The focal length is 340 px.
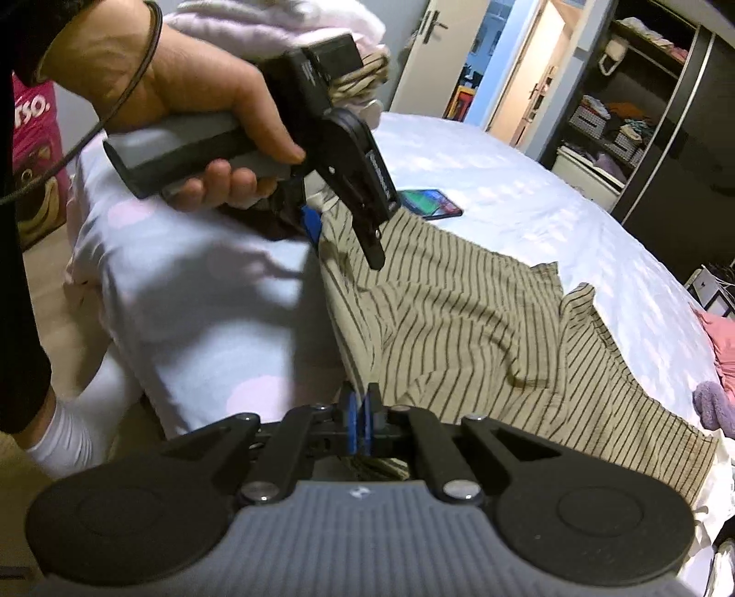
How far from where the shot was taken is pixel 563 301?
0.432 metres

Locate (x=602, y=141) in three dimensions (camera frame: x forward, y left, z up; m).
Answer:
(1.936, -1.817, 1.285)

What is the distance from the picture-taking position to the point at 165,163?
0.495ft

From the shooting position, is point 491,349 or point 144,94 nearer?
point 144,94

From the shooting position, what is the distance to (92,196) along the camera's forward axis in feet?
1.214

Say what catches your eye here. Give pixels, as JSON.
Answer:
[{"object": "wardrobe", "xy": [643, 101]}]

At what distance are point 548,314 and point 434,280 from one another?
0.534 feet

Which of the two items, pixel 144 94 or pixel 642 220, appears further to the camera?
pixel 642 220

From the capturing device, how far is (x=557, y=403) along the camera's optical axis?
29.2 centimetres

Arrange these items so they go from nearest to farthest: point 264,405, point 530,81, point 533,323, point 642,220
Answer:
point 264,405
point 533,323
point 642,220
point 530,81

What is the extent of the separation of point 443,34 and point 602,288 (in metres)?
2.190

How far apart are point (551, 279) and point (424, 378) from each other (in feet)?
1.034

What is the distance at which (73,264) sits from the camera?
0.380 m

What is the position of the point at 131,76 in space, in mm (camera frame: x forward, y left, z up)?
(119, 125, 124)

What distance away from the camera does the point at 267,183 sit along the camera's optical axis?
216mm

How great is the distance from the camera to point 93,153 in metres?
0.438

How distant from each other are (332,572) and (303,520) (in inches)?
0.48

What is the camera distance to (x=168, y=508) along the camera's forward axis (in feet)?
0.152
